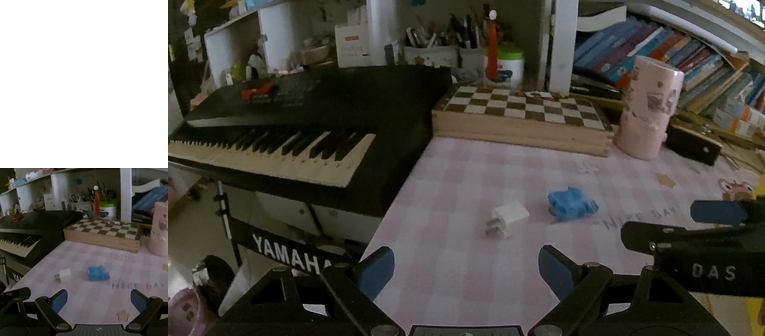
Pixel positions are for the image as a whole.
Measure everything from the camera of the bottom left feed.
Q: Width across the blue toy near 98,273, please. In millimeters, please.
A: Looks like 48 millimetres.
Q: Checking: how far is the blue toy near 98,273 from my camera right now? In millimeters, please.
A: The blue toy near 98,273 sits about 285 millimetres away.
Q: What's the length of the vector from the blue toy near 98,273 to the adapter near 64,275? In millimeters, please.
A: Estimated: 80 millimetres.
